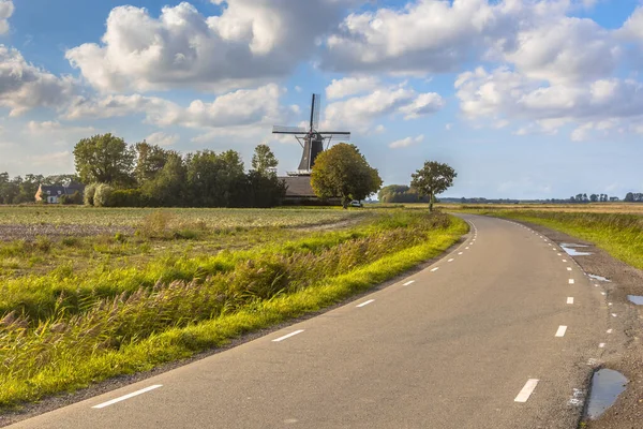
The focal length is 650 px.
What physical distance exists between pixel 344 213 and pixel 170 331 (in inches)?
2654

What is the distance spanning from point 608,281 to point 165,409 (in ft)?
46.4

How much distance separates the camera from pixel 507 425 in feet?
19.0

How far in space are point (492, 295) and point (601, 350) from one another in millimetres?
5478

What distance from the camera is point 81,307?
45.3ft

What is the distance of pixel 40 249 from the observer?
28812mm

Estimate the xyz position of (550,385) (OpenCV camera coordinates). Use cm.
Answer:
(253, 189, 718)

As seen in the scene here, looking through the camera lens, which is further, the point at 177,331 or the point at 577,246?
the point at 577,246

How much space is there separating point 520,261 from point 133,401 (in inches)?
722

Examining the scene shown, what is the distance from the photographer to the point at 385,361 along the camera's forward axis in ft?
27.1

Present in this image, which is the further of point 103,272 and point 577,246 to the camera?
point 577,246

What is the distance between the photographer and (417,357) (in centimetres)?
848

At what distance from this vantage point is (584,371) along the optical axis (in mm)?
7852

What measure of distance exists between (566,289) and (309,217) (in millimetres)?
54338

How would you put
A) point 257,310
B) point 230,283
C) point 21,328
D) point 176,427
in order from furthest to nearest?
point 230,283, point 257,310, point 21,328, point 176,427

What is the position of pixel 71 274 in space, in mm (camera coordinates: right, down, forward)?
(-7020, 1669, 18250)

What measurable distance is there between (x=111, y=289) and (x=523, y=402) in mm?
10856

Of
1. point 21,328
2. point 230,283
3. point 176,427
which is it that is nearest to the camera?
point 176,427

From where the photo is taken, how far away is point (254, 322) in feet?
36.7

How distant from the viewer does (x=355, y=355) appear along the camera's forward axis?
8.68 metres

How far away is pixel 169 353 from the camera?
8.89m

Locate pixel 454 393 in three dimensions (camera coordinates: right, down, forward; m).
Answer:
(1.40, 1.87, 6.82)

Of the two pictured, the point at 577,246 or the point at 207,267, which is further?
the point at 577,246
